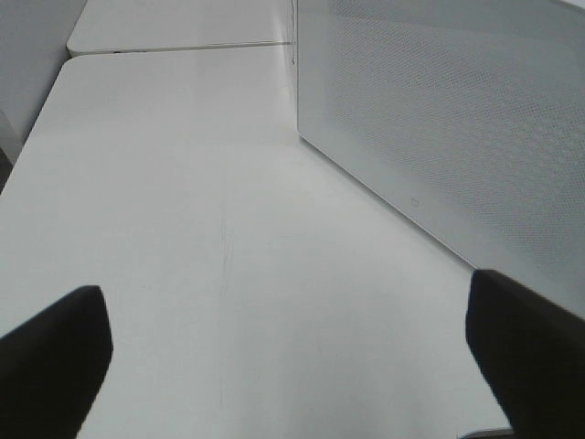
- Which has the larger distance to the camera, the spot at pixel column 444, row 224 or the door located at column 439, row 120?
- the spot at pixel column 444, row 224
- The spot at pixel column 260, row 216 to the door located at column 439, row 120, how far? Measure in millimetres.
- roughly 210 millimeters
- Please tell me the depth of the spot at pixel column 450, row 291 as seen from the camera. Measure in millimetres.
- roughly 417 millimeters
